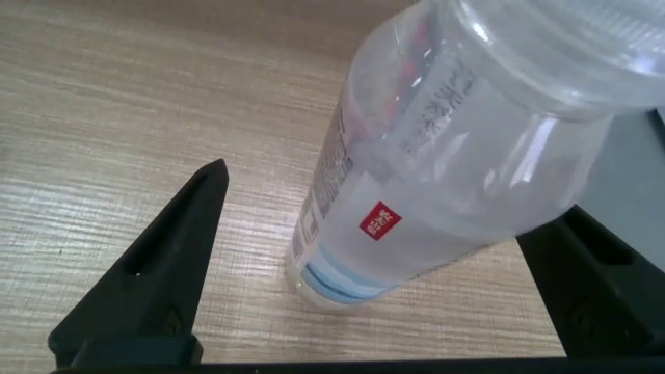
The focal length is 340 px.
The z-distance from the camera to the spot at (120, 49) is 251 mm.
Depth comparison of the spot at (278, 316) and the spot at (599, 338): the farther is the spot at (278, 316).
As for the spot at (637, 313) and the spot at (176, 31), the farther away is the spot at (176, 31).
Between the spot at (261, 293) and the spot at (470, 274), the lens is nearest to the spot at (261, 293).
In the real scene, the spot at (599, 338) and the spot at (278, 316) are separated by 160 mm, point to point.
